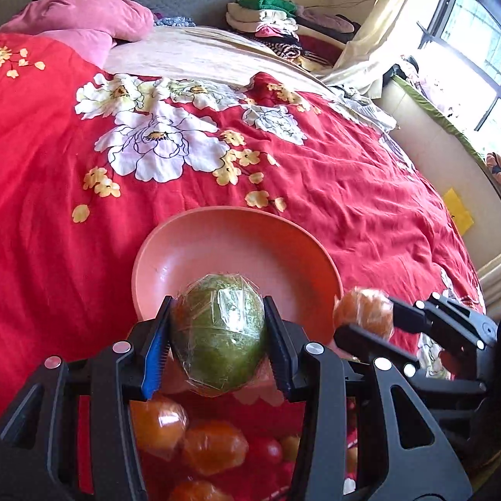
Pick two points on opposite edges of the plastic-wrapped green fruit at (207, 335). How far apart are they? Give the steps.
True size ≈ 3.9 cm
Opposite edges: (170, 335), (266, 335)
Size in pixels = 266 - 170 = 96 px
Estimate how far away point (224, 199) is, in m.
0.21
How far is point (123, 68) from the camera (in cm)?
40.5
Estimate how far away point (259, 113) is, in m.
0.31
